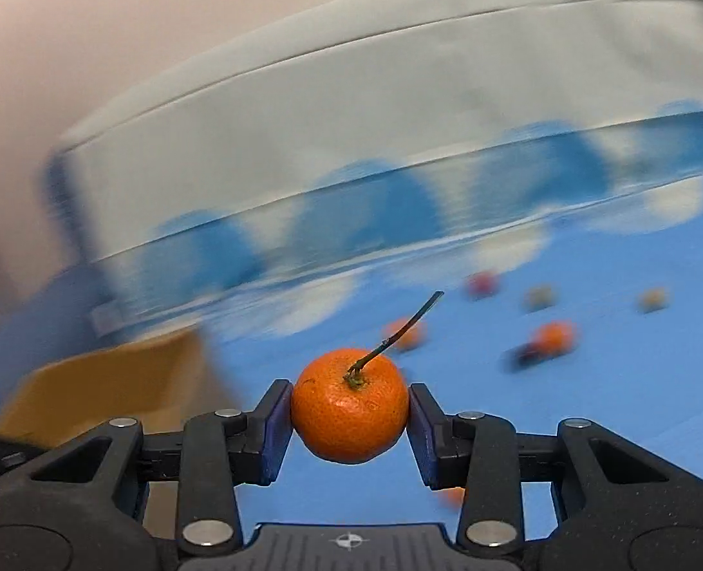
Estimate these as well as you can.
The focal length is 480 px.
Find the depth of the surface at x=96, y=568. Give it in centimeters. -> 4.6
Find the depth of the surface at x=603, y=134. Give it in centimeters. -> 68.1
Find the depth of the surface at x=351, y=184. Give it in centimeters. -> 74.5
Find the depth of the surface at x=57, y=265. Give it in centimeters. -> 105.5
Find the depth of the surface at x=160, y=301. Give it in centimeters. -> 82.4
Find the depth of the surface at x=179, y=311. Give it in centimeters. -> 82.8
